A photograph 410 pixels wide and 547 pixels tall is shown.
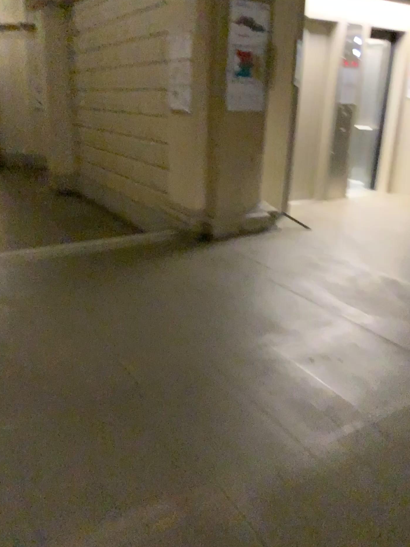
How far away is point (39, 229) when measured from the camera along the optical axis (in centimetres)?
476

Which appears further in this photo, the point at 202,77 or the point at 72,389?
the point at 202,77

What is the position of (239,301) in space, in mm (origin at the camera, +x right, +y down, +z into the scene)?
(234, 190, 3212)

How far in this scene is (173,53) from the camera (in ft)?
14.6

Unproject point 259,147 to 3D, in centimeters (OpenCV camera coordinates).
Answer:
(54, -125, 468)

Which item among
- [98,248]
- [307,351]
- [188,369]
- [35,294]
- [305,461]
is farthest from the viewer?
[98,248]

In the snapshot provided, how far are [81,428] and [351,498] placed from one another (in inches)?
42.1

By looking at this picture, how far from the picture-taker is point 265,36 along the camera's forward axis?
4382mm

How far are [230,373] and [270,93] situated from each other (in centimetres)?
340

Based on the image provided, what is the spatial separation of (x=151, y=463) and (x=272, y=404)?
634 millimetres

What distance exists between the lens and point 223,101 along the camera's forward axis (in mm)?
4298

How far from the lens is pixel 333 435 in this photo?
6.39 feet

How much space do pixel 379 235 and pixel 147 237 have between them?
240 centimetres

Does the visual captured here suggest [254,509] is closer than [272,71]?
Yes

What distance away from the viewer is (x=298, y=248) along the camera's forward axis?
4394mm

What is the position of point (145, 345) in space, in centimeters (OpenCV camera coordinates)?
(-33, 40, 261)

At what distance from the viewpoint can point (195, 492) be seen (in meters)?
1.65

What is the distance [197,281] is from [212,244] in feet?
3.27

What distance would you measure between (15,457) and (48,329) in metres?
1.05

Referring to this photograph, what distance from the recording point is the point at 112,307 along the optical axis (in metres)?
3.06

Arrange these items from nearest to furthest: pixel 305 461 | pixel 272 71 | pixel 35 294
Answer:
1. pixel 305 461
2. pixel 35 294
3. pixel 272 71

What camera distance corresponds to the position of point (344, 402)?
2156mm

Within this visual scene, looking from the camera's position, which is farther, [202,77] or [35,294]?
[202,77]
